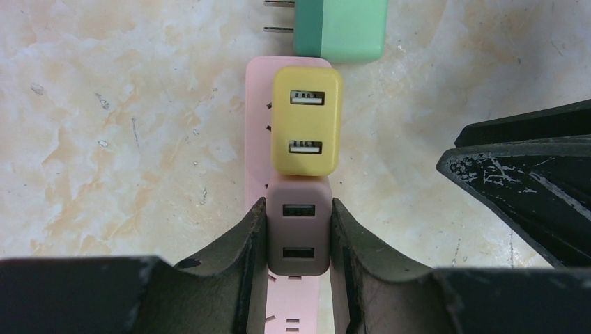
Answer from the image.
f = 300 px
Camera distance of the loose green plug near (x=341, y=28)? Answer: 14.5 centimeters.
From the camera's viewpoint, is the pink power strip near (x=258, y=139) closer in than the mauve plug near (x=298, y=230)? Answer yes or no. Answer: No.
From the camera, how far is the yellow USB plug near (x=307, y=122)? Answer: 10.9 centimeters.
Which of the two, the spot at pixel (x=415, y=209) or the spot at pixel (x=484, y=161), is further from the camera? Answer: The spot at pixel (x=415, y=209).
